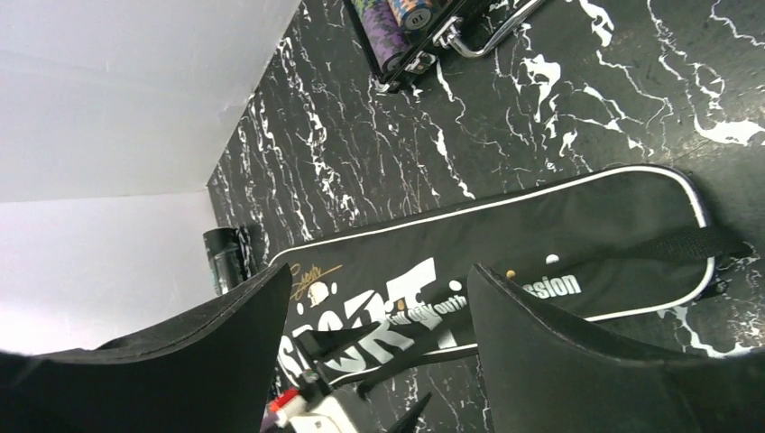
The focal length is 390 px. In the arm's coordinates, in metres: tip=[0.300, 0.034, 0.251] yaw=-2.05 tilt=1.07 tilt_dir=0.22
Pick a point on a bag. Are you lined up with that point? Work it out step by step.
Bag: at (601, 239)
Spot straight below the gripper: (604, 224)
Gap right in the image ≈ 0.000 m
Gap up in the image ≈ -0.010 m
Image right, in the arm's axes = (cos(yaw), sin(yaw)) = (cos(-2.05), sin(-2.05)) = (-0.461, -0.887)
Image up, in the arm's axes = (-sin(yaw), cos(yaw)) = (0.887, -0.461)
Move = gap right × image right + gap up × image up = 0.000 × (-0.461, -0.887) + (-0.010) × (0.887, -0.461) = (-0.009, 0.005) m
New position = tip + move = (0.300, 0.034) + (-0.009, 0.005) = (0.291, 0.039) m
Distance to move = √((-0.009)² + 0.005²) = 0.010 m
Lined up (within 0.02 m)? 0.010 < 0.02, so yes
